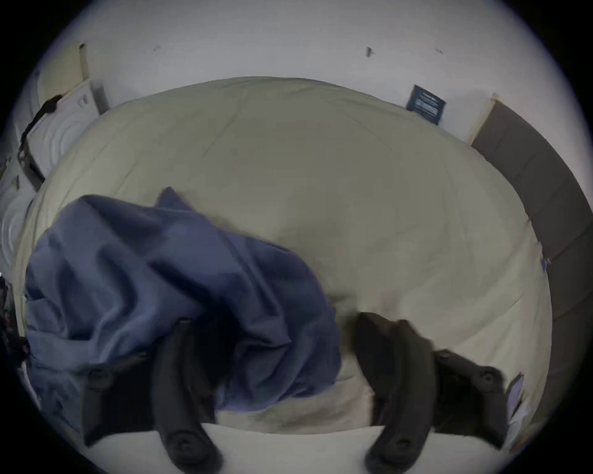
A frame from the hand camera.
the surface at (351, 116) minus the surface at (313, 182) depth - 11.4 cm
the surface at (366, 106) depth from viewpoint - 33.6 cm
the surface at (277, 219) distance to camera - 13.0 cm
